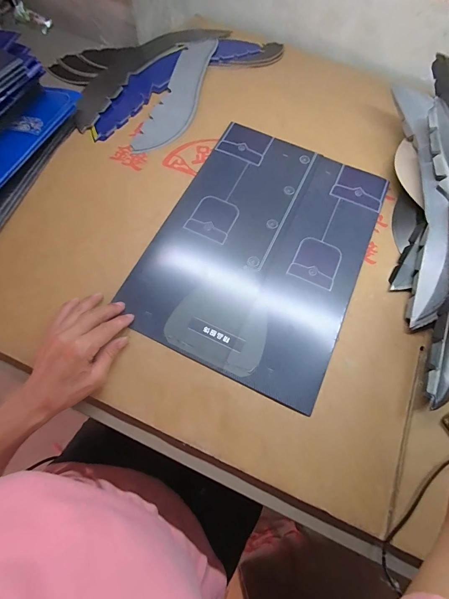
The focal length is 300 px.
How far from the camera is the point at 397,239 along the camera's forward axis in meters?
0.453

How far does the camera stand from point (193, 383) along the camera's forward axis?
362 mm

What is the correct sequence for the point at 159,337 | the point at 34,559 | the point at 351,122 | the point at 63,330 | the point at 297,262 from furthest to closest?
the point at 351,122 → the point at 297,262 → the point at 159,337 → the point at 63,330 → the point at 34,559

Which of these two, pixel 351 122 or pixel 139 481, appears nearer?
pixel 139 481

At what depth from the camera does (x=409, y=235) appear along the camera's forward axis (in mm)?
445

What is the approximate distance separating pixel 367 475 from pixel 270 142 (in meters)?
0.493

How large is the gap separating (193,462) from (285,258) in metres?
0.282

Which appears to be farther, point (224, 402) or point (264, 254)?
point (264, 254)

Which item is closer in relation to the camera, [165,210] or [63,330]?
[63,330]

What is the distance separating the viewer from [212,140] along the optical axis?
0.504 m

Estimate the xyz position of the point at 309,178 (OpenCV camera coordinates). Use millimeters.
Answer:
(134, -191, 480)

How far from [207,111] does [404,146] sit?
332mm

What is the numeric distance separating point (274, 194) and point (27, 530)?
0.465m

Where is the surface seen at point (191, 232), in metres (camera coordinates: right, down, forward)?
(-0.048, -0.096, 0.436)

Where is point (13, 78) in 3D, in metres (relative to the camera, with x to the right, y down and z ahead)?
(-0.293, -0.307, 0.422)

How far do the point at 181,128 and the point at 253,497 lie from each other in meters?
0.541

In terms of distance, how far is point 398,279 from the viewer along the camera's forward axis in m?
0.421

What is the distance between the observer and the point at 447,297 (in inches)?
15.06

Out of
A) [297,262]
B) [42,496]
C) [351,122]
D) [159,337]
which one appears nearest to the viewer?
[42,496]

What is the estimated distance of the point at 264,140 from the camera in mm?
510

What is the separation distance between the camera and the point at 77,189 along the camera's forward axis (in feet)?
1.501

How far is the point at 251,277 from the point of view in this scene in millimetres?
417

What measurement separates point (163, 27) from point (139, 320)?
0.623 m
